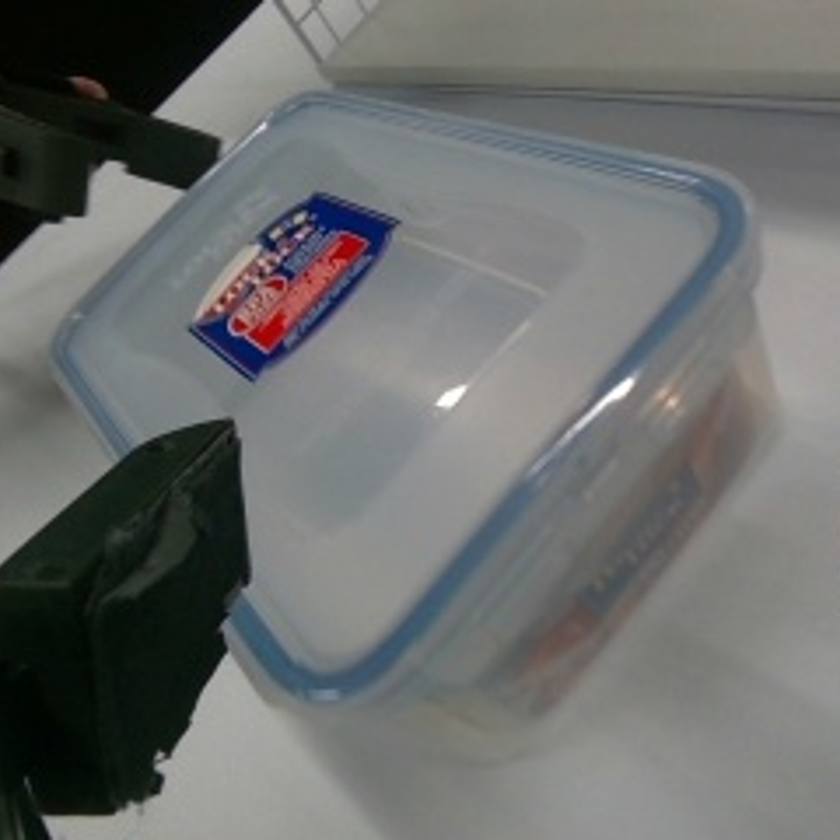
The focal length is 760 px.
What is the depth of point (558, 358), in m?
0.14
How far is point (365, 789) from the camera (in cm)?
18.4
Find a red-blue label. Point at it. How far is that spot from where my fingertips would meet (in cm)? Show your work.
Where the fingertips would meet: pixel (541, 463), depth ≈ 11.2 cm
Red-blue label: pixel (292, 281), depth ≈ 18.8 cm
Ahead = object depth − fingertip depth = 18.8 − 11.2 = 7.6 cm
Right of the fingertips ≈ -5.6 cm
Down from the fingertips ≈ -4.0 cm
Distance = √(ahead² + right² + down²) = √(7.6² + (-5.6)² + (-4.0)²) = 10.3 cm
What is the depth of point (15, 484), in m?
0.33
